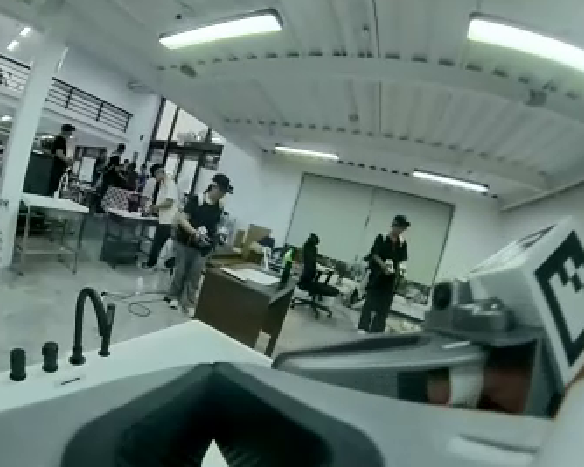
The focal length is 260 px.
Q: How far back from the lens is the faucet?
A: 1.9 feet
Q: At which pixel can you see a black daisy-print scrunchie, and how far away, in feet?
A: no black daisy-print scrunchie visible
